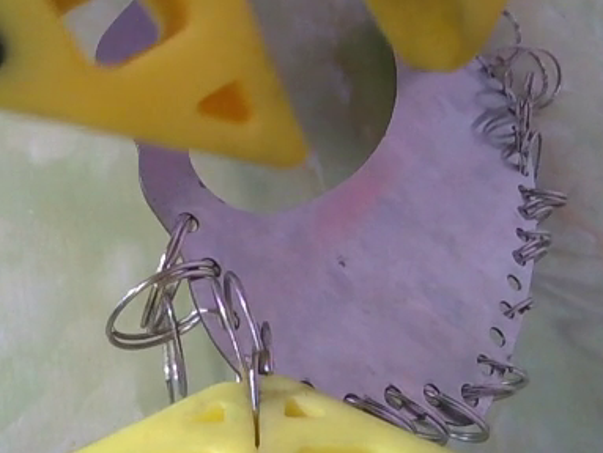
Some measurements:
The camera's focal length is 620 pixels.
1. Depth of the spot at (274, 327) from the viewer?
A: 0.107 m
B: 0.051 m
A
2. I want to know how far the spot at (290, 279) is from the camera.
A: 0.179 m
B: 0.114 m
B
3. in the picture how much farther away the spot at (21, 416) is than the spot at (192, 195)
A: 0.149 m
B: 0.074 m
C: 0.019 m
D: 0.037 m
D
